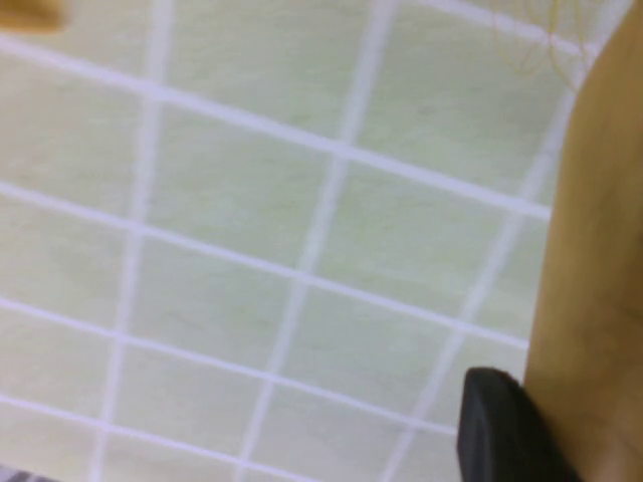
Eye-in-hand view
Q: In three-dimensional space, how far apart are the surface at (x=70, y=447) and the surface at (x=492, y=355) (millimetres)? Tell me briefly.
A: distance from the surface at (x=70, y=447) to the surface at (x=492, y=355) is roughly 152 mm
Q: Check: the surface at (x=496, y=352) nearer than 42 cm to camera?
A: Yes.
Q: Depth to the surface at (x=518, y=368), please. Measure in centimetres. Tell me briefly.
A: The surface at (x=518, y=368) lies at roughly 19.0 cm from the camera.
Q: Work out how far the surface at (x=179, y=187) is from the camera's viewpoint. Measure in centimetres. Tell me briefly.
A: The distance from the camera to the surface at (x=179, y=187) is 16.5 cm.
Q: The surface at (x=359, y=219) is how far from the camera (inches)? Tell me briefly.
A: In this image, the depth of the surface at (x=359, y=219) is roughly 6.6 in.
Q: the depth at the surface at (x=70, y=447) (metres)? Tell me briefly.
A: The distance between the lens and the surface at (x=70, y=447) is 0.222 m.
